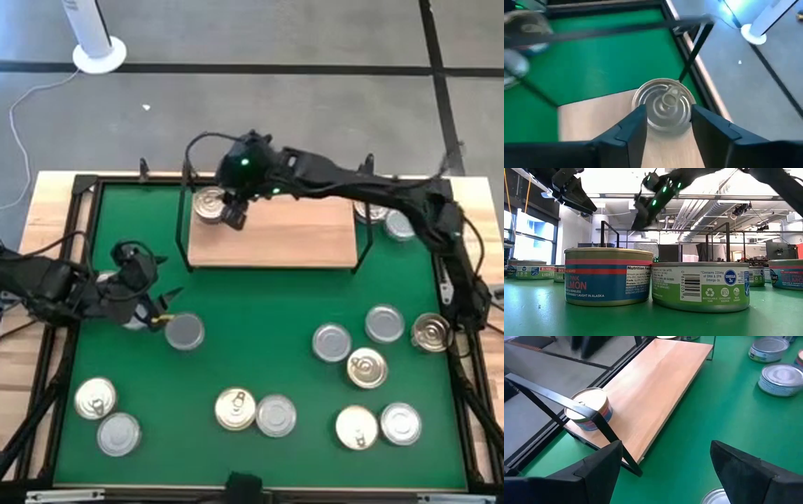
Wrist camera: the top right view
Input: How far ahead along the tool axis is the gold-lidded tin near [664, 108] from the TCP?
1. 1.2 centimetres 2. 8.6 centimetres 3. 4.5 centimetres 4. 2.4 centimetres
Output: 2. 8.6 centimetres
